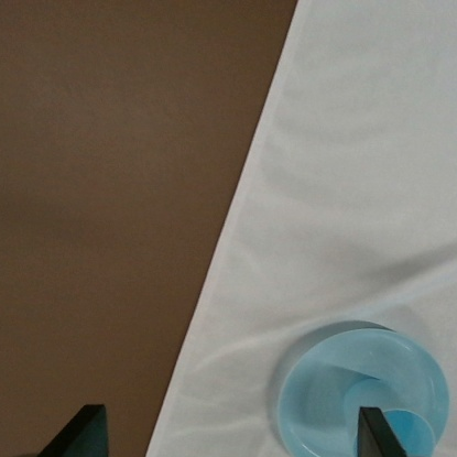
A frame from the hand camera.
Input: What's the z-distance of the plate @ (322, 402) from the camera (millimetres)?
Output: 465 mm
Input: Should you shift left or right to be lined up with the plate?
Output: right
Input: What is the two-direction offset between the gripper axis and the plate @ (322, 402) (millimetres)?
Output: 79 mm right; 109 mm down
